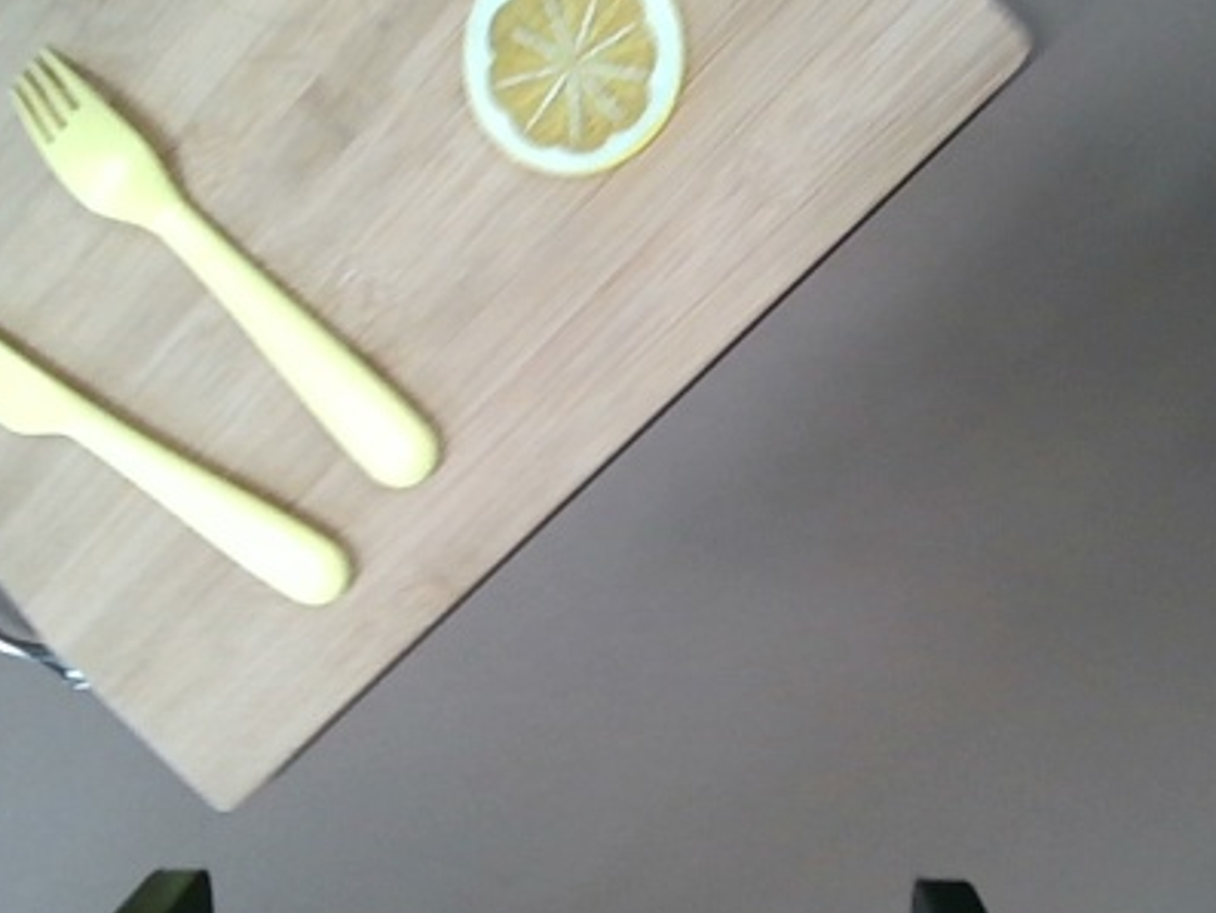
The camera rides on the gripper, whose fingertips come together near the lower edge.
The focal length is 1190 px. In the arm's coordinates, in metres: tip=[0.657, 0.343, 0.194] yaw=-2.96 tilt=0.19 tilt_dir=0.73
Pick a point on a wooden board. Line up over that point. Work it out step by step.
Wooden board: pixel (543, 310)
Where the gripper would land: (711, 535)
Error right in the image ≈ -0.045 m
Error up in the image ≈ 0.067 m
Image right, in the arm's axes = (cos(yaw), sin(yaw)) = (cos(-2.96), sin(-2.96)) = (-0.984, -0.181)
Image up, in the arm's axes = (-sin(yaw), cos(yaw)) = (0.181, -0.984)
Move = error right * image right + error up * image up = -0.045 * (-0.984, -0.181) + 0.067 * (0.181, -0.984) = (0.056, -0.058) m
New position = tip + move = (0.657, 0.343) + (0.056, -0.058) = (0.713, 0.285) m
Length of the move = sqrt(0.056^2 + (-0.058)^2) = 0.081 m
Lined up to begin with (within 0.02 m)? 0.081 >= 0.02, so no
